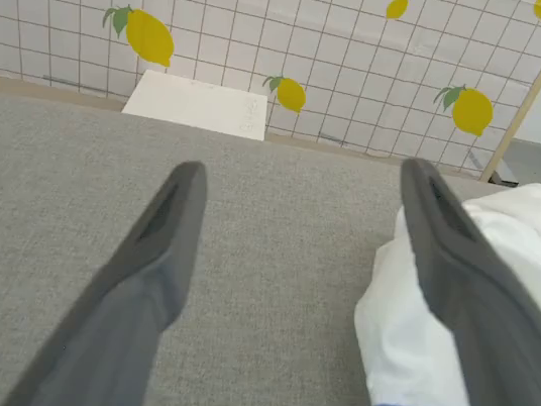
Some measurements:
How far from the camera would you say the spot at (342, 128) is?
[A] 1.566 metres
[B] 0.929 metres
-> [B]
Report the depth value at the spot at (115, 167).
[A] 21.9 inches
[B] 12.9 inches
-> [B]
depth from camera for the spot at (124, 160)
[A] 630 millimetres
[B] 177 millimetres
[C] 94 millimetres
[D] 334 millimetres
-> [D]
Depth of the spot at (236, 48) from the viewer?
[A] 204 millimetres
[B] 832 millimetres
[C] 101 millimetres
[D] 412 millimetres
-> [B]
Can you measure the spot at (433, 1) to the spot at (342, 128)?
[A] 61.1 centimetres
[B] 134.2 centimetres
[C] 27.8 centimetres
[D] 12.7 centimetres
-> [C]
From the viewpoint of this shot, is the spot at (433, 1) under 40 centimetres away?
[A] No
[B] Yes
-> [A]
